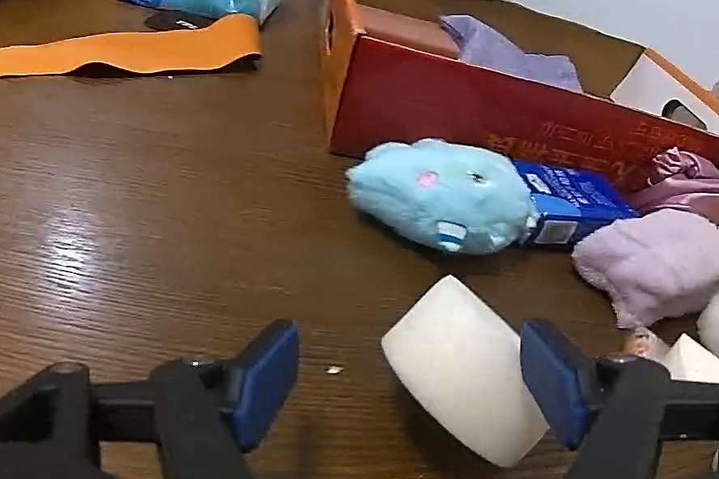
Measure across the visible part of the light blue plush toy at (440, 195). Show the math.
True size ≈ 9.0 cm
Edge pixels: (347, 176), (535, 215)
Apparent size = √((535 − 347)² + (215 − 176)²) = 192 px
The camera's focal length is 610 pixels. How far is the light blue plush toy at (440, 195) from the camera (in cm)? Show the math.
Distance from the camera = focal length × true size ÷ apparent size = 610 × 9.0 ÷ 192 = 28.6 cm
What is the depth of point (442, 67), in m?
0.310
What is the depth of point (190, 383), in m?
0.091
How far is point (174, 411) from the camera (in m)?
0.082
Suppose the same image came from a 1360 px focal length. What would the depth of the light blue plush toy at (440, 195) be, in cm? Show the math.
Distance from the camera = focal length × true size ÷ apparent size = 1360 × 9.0 ÷ 192 = 63.8 cm
